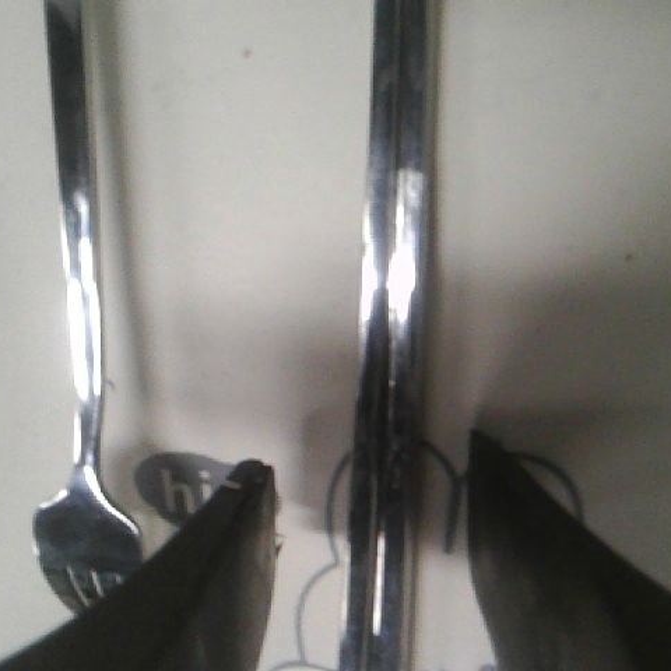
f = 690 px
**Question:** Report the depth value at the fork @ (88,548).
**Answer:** Approximately 5.4 inches

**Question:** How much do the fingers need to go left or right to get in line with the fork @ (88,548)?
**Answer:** Left by 2.2 inches

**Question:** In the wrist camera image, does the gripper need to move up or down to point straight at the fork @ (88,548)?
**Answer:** Down

